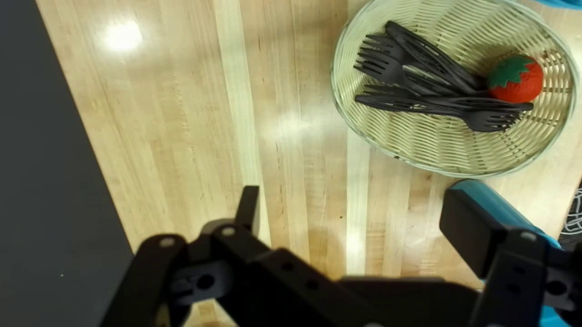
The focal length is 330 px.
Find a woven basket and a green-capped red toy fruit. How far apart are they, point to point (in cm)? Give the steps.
Woven basket: at (482, 30), depth ≈ 32.3 cm
Green-capped red toy fruit: at (516, 76), depth ≈ 29.9 cm
Offset across the image ≈ 5.4 cm
Depth offset = 32.3 - 29.9 = 2.4 cm
Distance = √(offset across the image² + depth offset²) = √(5.4² + 2.4²) = 5.9 cm
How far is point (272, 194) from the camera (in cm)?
43.0
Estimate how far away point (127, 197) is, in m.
0.438
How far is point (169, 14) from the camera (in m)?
0.334
